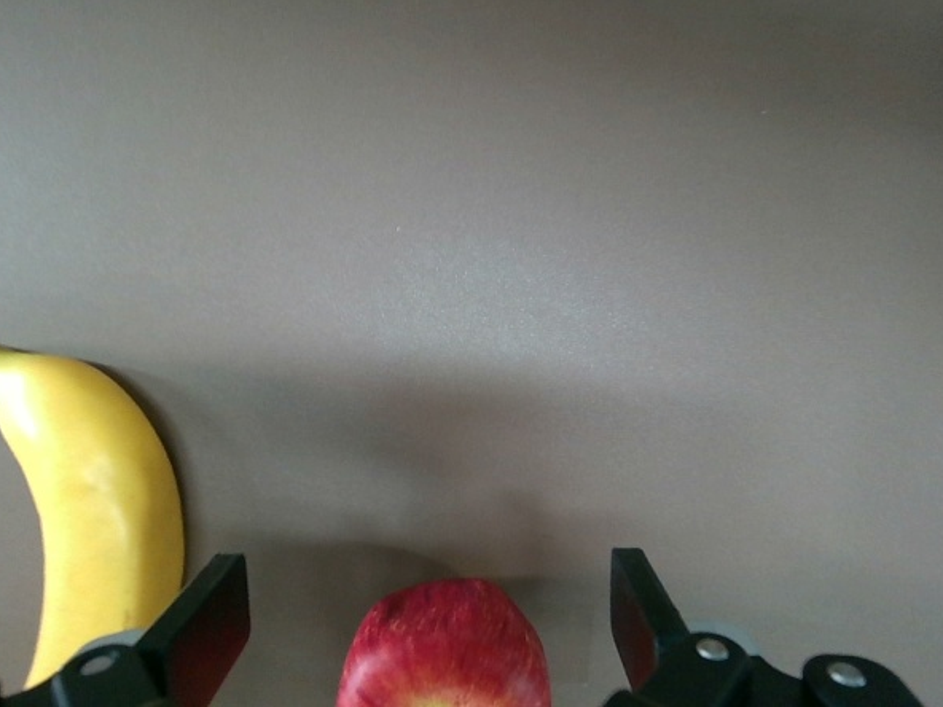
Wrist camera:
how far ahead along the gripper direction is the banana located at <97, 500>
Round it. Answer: It's 0.04 meters.
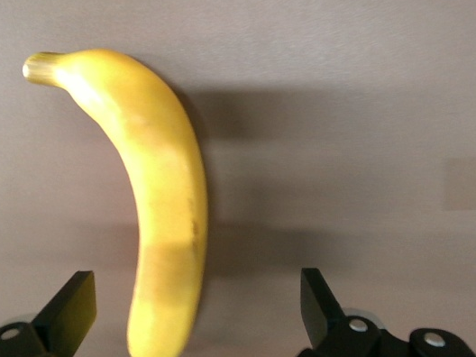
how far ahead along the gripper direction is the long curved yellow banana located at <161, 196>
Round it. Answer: It's 0.01 meters.
